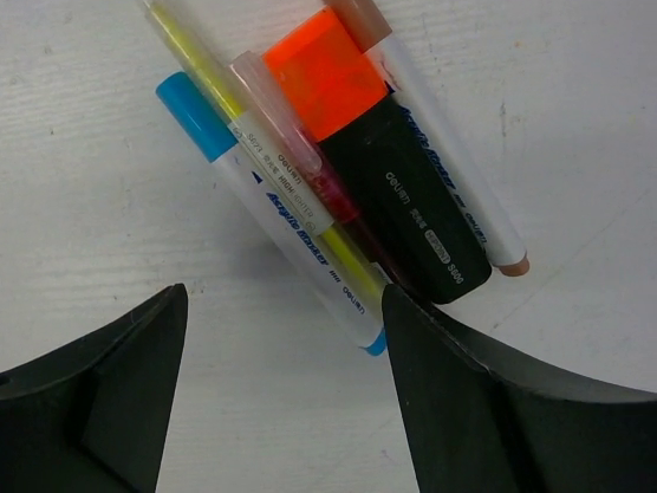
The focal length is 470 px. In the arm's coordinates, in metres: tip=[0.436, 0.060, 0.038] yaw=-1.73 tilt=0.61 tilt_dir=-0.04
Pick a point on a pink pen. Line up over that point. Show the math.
Pink pen: pixel (261, 91)
Going straight down, the gripper lands at: (287, 256)
Error right in the image ≈ -0.009 m
Error up in the image ≈ 0.055 m
Image right, in the arm's axes = (cos(yaw), sin(yaw)) = (cos(-1.73), sin(-1.73)) = (-0.159, -0.987)
Image up, in the arm's axes = (-sin(yaw), cos(yaw)) = (0.987, -0.159)
Move = error right · image right + error up · image up = -0.009 · (-0.159, -0.987) + 0.055 · (0.987, -0.159) = (0.056, 0.000) m
New position = tip + move = (0.436, 0.060) + (0.056, 0.000) = (0.492, 0.060) m
Distance to move = √(0.056² + 0.000²) = 0.056 m
Lined up before the move (within 0.02 m)? 0.056 ≥ 0.02, so no
